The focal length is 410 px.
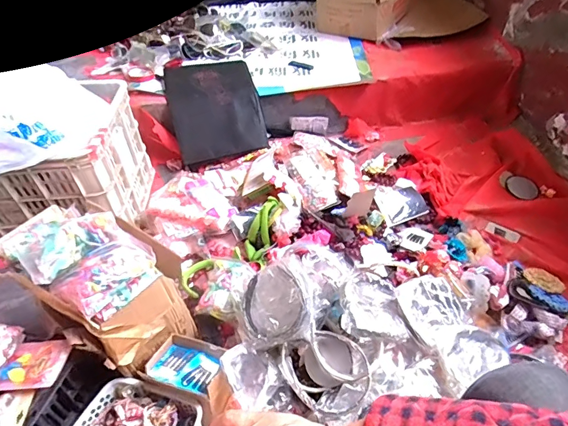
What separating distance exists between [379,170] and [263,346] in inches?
29.63

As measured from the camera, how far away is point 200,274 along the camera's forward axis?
104.3 cm

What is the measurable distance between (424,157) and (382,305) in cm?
61.4

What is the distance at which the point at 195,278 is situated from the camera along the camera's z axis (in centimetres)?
103.7

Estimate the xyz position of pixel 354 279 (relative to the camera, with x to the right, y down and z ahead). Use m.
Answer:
(0.144, 0.135, 0.831)

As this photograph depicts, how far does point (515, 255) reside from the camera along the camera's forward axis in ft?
3.382

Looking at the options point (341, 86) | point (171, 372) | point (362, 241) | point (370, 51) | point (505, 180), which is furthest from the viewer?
point (370, 51)

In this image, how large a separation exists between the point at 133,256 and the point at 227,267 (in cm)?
25.9

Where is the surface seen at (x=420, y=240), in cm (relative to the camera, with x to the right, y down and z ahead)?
(35.0, 7.1, 103.3)

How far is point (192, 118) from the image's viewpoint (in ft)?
4.261

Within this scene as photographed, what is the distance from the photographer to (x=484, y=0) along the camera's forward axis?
1.703 meters

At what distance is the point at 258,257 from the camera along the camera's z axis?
1037 mm

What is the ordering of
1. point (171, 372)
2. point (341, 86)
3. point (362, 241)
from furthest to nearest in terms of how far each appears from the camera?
point (341, 86) → point (362, 241) → point (171, 372)

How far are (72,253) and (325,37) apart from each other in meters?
1.351

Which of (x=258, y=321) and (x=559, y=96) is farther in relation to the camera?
(x=559, y=96)

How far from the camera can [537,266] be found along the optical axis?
1.001 m

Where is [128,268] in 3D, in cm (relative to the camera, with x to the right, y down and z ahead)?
(-25.3, 9.1, 71.1)

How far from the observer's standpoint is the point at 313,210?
1.097m

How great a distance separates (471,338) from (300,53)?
1.225 metres

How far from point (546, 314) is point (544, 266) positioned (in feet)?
0.676

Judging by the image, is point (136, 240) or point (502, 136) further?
point (502, 136)

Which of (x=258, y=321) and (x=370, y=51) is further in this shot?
(x=370, y=51)

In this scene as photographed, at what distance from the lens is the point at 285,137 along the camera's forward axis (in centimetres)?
142.5
